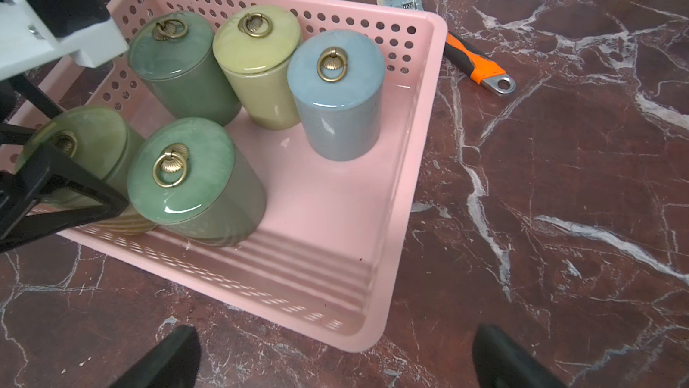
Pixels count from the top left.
Q1. In image terms, is the olive-green tea canister at [98, 134] left of the end effector?
A1. yes

Q2. Lateral offset direction of the green canister at [180, 177] relative to the TCP: left or right?
A2. left

Q3. How far ahead of the fingertips is the green canister at [180, 177], measured along the gripper's pointing direction?
A3. roughly 0.111 m

Q4. Is the pink basket at [402, 197] rightward of where the gripper currently is?
A4. yes

